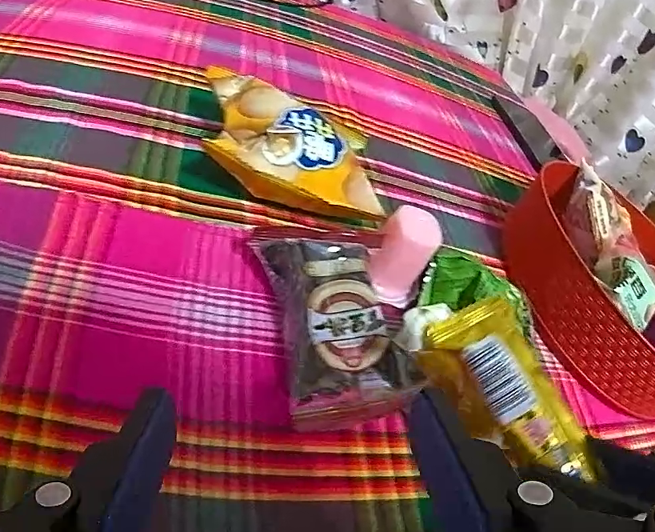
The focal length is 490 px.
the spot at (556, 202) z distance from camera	0.400 m
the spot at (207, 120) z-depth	0.304 m
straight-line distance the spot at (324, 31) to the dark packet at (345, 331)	0.431 m
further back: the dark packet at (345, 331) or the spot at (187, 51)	the spot at (187, 51)
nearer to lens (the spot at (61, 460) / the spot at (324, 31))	the spot at (61, 460)
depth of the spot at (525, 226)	0.314 m
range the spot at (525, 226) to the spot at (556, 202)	0.113 m
